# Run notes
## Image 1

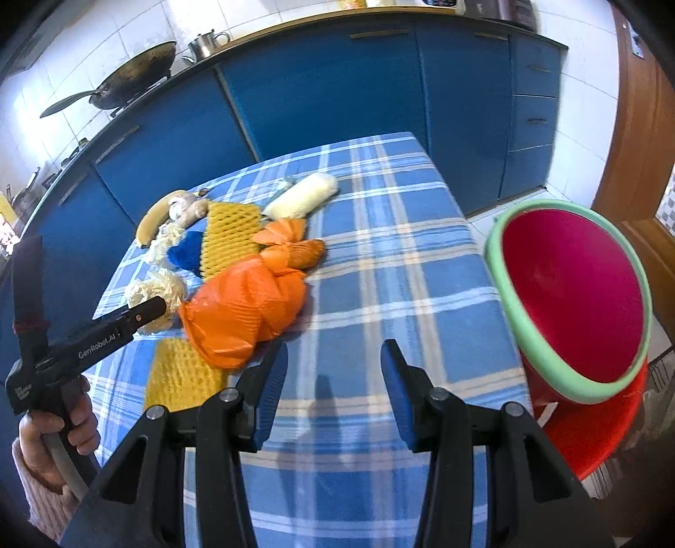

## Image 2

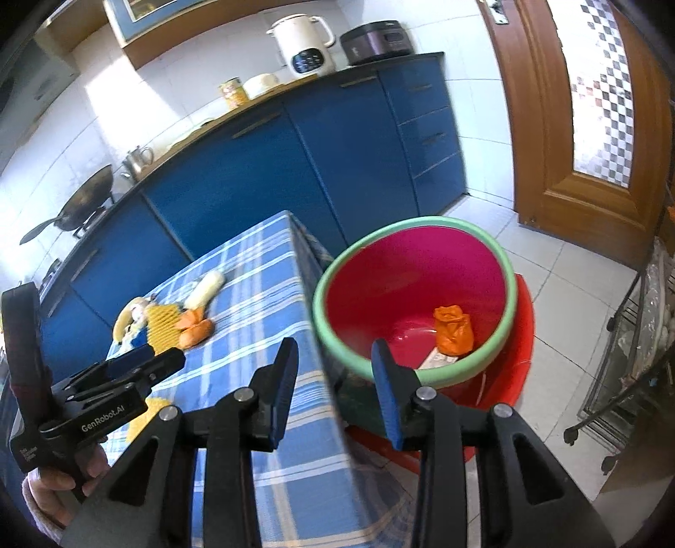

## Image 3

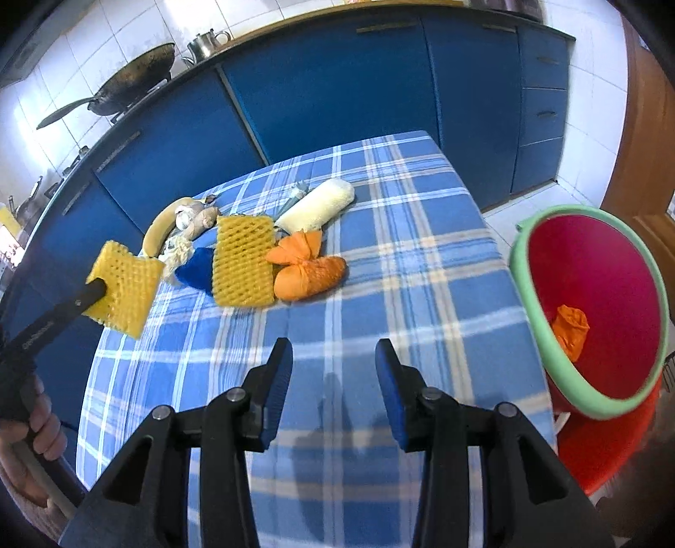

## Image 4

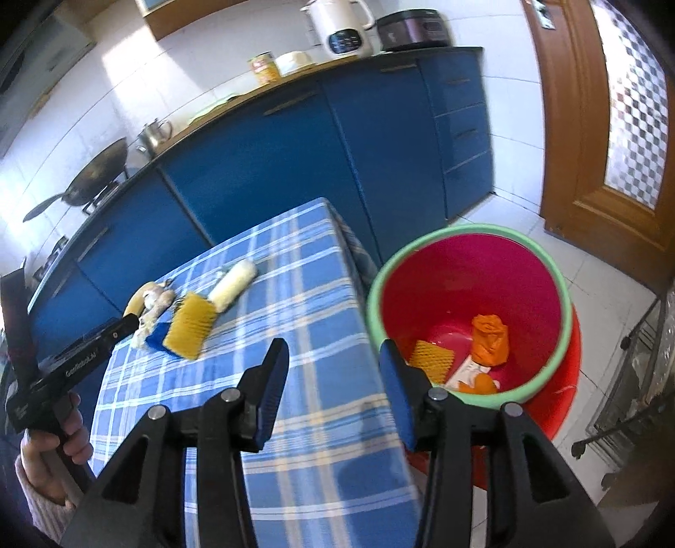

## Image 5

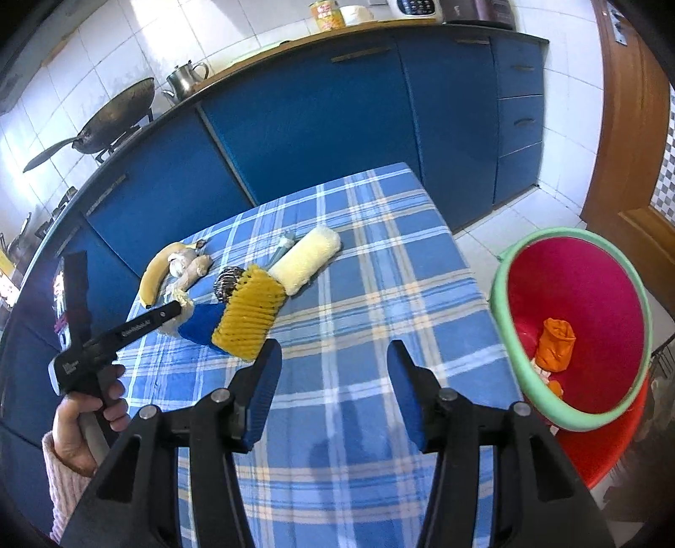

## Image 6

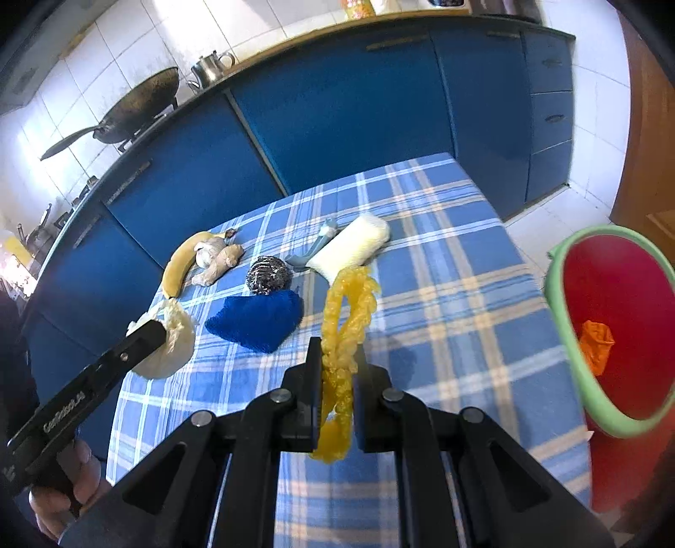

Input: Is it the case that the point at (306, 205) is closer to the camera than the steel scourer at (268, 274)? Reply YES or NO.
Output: NO.
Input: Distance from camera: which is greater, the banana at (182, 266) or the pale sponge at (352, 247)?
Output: The banana.
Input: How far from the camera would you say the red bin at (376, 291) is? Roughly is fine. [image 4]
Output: Approx. 30 cm.
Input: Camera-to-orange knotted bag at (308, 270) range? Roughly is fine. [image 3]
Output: Approx. 20 cm.
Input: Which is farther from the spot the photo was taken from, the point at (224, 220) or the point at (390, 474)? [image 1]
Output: The point at (224, 220).
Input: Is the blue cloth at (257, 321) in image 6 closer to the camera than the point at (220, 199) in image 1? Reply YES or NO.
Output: YES.
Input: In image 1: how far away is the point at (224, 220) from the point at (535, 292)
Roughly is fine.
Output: Approx. 47 cm.
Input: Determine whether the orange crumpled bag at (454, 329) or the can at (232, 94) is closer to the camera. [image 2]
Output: The orange crumpled bag.
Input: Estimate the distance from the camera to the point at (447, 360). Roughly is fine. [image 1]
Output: Approx. 15 cm.
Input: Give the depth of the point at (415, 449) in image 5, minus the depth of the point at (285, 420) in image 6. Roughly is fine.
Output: 8 cm.
